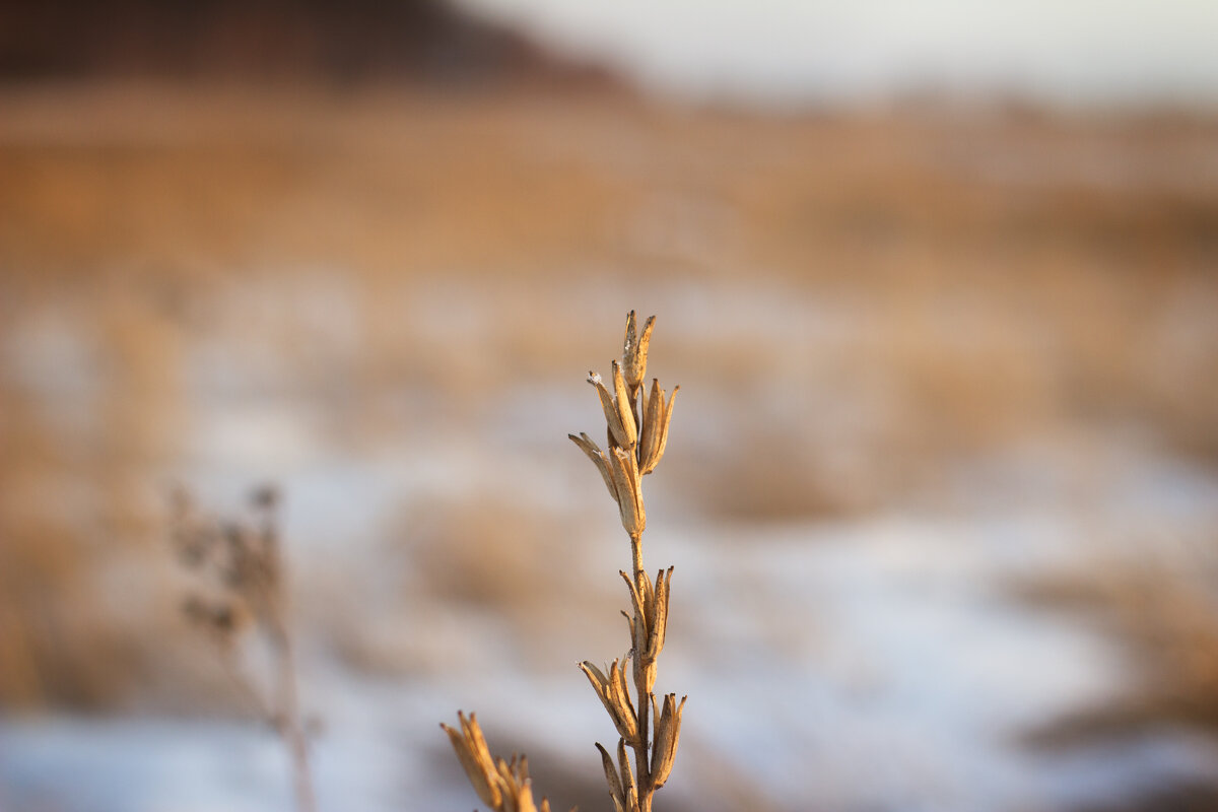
For the dried seed pod cluster seen at <631, 427>, the width is 0.03 m.
The dried seed pod cluster seen at <631, 427> has a depth from the camera of 0.33 m.
At full length, the dried seed pod cluster seen at <631, 427> measures close to 0.06 m.
From the lens, the seed pod seen at <628, 490> is about 0.33 m away.
